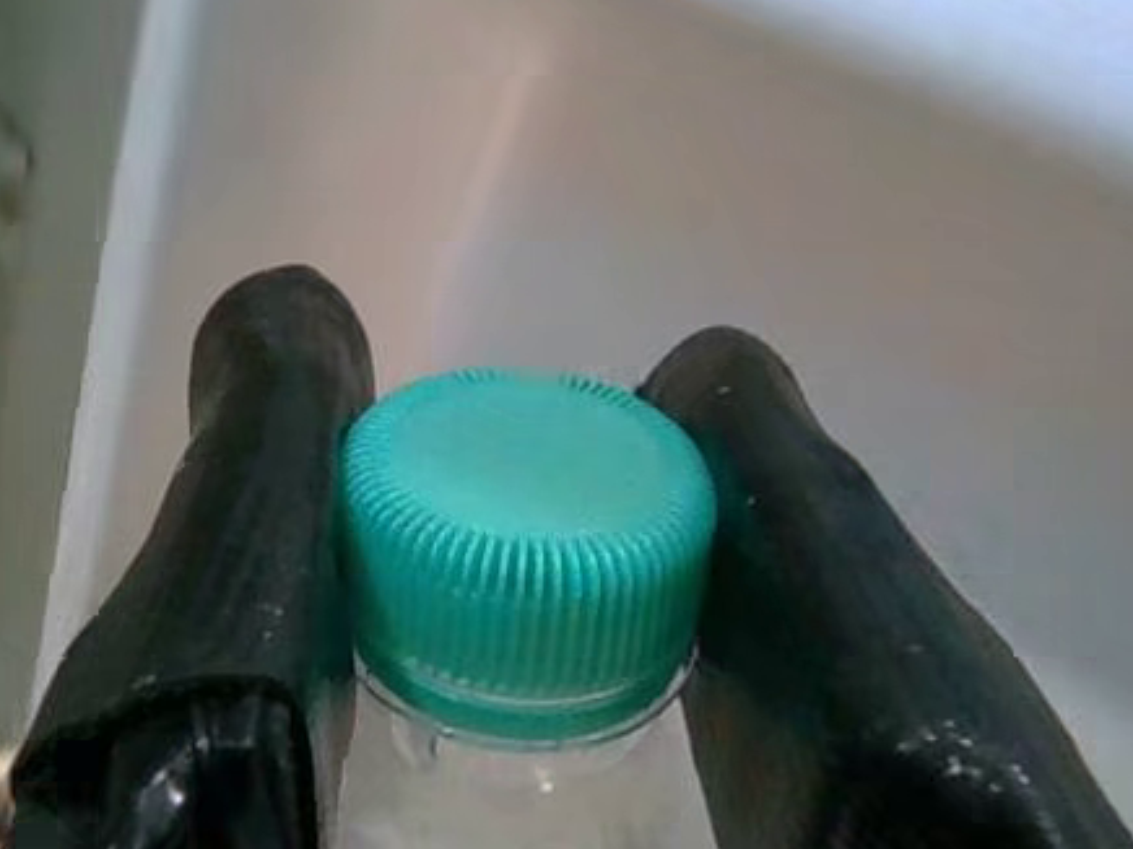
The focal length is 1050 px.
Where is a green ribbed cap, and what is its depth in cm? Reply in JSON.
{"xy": [526, 510], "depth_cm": 7.4}
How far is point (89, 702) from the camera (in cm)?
5.9
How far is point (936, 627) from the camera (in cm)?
6.2
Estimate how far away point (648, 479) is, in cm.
7.9
